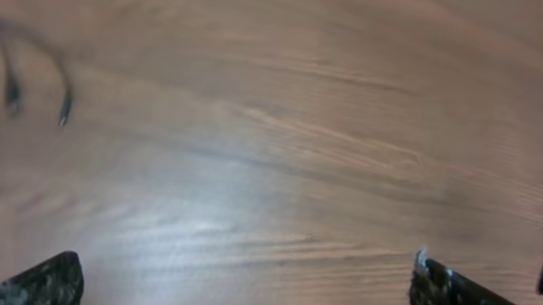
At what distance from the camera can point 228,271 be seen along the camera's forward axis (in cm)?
38.3

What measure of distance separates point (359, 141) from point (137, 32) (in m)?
0.35

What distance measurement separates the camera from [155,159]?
0.39 meters

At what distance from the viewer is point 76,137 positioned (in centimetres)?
36.6

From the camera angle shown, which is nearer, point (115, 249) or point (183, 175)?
point (115, 249)

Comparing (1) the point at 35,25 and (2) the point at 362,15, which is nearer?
(1) the point at 35,25

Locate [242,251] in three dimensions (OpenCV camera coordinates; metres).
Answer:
(-0.035, 0.117, 0.397)

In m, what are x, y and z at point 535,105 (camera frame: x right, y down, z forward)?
(0.551, -0.098, 0.737)

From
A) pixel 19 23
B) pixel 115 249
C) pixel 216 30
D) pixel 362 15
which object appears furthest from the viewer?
pixel 362 15

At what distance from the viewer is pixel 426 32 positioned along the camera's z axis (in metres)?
0.68

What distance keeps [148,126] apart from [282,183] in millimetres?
185

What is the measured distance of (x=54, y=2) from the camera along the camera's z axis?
410 millimetres

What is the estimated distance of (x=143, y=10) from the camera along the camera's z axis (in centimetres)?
45.5

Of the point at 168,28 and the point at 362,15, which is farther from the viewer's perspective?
the point at 362,15

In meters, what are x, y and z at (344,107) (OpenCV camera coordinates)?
(0.112, -0.069, 0.534)

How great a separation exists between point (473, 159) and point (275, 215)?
1.291 ft

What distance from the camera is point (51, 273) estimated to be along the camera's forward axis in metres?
0.08

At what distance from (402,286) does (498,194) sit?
27.3 cm

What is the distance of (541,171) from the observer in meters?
0.67

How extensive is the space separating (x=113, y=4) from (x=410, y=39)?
0.52m

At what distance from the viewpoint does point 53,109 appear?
36.7 centimetres

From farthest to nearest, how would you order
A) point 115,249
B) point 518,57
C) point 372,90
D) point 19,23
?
point 518,57, point 372,90, point 19,23, point 115,249

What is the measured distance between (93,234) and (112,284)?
0.180 feet
